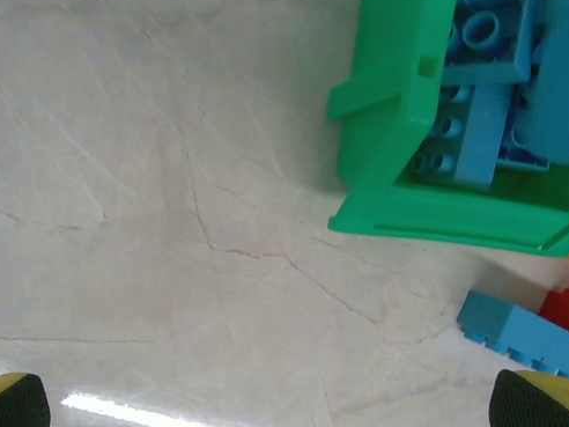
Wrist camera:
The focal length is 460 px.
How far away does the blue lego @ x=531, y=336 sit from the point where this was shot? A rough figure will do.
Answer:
Roughly 22 centimeters from the viewpoint.
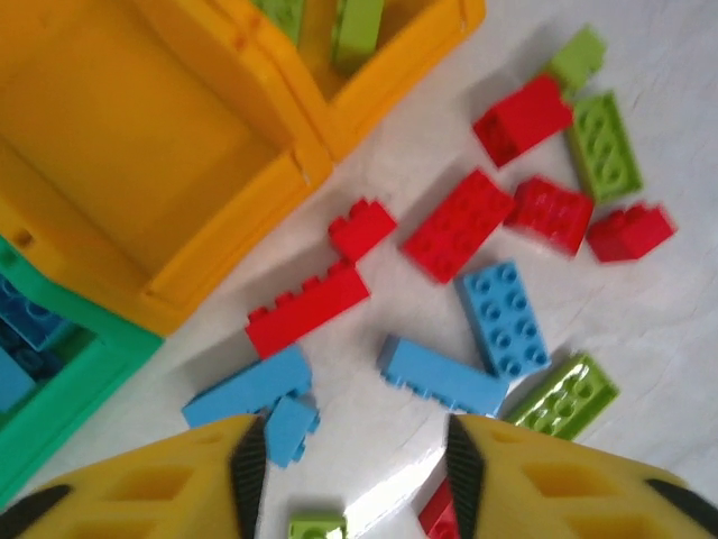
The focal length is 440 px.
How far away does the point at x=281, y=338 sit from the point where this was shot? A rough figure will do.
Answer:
Roughly 22 centimeters from the viewpoint.
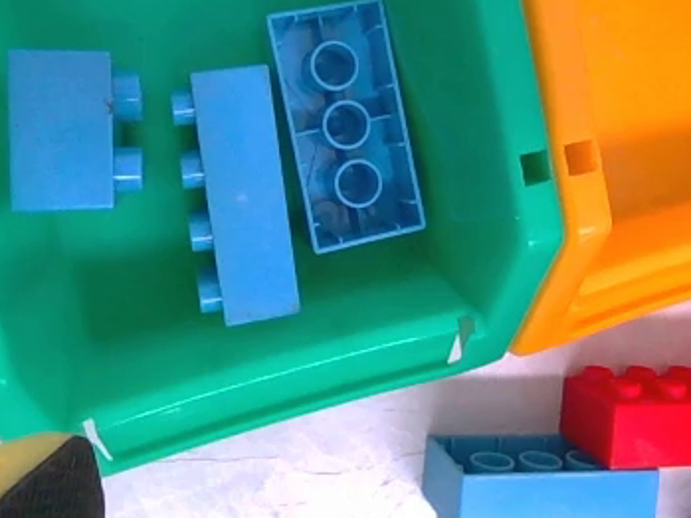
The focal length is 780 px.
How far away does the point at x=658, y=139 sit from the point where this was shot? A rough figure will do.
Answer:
Roughly 25 centimeters from the viewpoint.
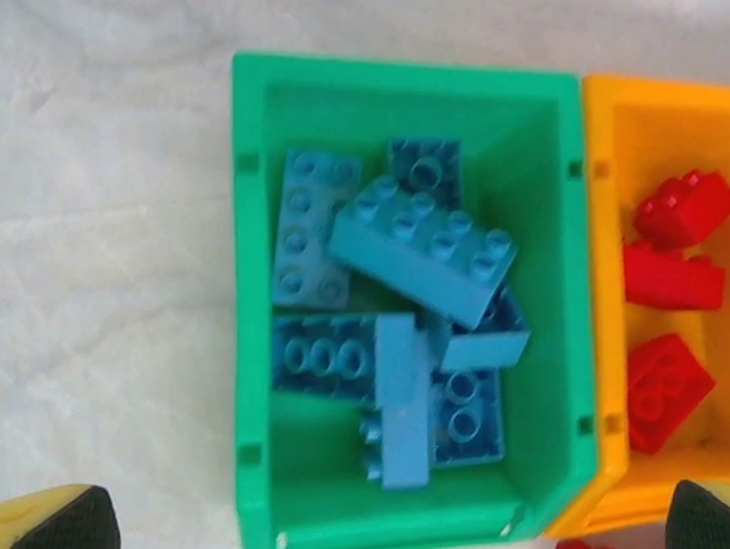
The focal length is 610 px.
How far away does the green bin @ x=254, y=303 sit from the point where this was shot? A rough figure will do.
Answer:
Roughly 18 centimeters from the viewpoint.
